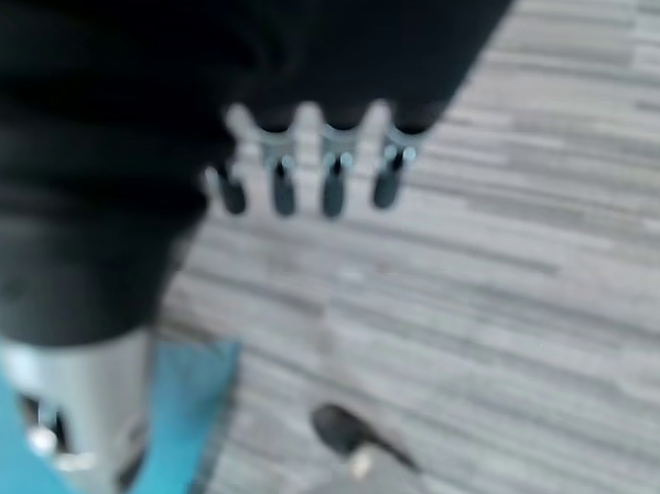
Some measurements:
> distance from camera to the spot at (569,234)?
around 61.3 centimeters
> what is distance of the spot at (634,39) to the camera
around 75.1 centimeters
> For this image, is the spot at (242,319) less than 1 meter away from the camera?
yes
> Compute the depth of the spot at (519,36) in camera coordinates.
around 79.7 centimeters
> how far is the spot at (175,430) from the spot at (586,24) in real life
around 111.5 centimeters
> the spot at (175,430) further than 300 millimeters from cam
yes
